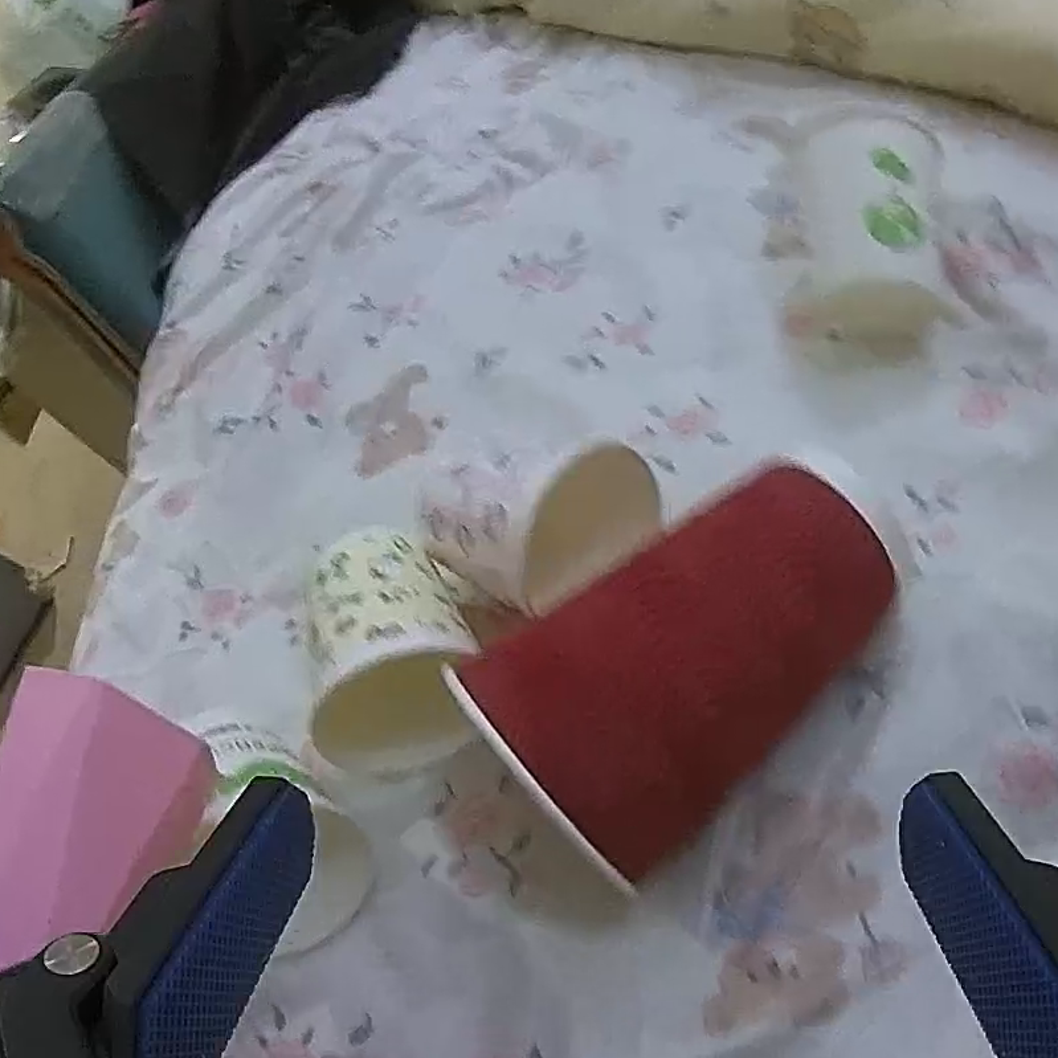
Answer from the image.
- Find the true width of the red paper cup seen at (626, 707).
- 0.066 meters
- What's the depth of the white cup seen at (539, 522) in this frame?
- 0.260 meters
- Based on this photo, what's the distance between the red paper cup seen at (626, 707) and the white cup seen at (539, 522)?
- 0.079 meters
